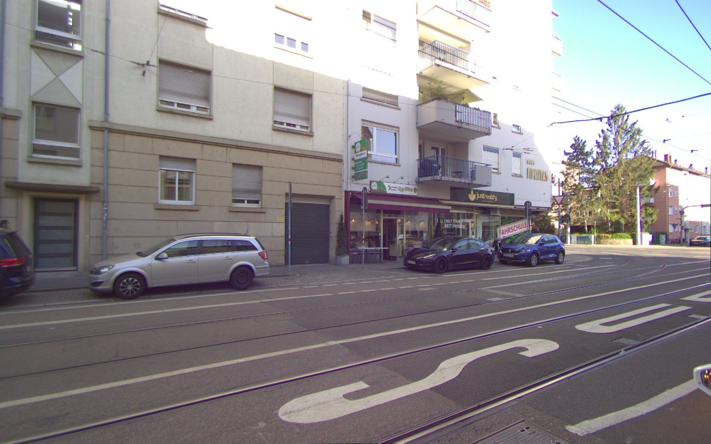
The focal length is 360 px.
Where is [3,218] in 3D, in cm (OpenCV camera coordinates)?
(-1013, -17, 1040)

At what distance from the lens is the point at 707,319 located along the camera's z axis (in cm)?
620

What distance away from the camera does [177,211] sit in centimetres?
1290

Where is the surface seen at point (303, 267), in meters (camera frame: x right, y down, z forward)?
(-2.11, 1.59, 14.04)

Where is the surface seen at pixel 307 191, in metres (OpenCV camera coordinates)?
(-2.20, -1.38, 15.71)

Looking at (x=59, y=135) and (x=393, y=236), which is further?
(x=393, y=236)

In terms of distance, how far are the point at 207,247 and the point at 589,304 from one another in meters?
9.16

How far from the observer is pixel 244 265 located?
10396 millimetres

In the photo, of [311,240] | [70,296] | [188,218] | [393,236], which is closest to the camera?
[70,296]

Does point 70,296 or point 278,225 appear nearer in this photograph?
point 70,296

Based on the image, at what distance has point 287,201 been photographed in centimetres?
1328

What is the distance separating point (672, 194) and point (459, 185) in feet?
199

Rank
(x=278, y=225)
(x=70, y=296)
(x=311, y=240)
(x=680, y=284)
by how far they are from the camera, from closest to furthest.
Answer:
(x=70, y=296) < (x=680, y=284) < (x=278, y=225) < (x=311, y=240)

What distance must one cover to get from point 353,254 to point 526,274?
7.83 m

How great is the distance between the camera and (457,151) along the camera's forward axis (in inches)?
866

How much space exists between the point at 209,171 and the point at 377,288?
804 centimetres

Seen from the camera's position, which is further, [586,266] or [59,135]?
[586,266]

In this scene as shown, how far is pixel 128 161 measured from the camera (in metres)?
12.0

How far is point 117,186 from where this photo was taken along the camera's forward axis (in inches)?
469

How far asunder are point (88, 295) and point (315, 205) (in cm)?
917

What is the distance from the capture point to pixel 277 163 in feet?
49.0

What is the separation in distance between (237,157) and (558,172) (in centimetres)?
7071

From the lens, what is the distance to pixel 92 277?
335 inches
